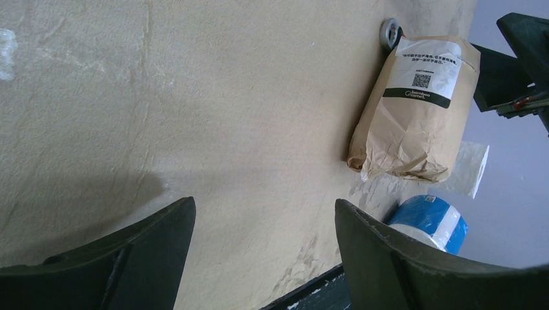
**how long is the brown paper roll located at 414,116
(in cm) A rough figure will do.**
15 centimeters

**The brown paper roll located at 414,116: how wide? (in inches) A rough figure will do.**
4 inches

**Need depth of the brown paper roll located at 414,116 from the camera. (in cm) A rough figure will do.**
26 centimeters

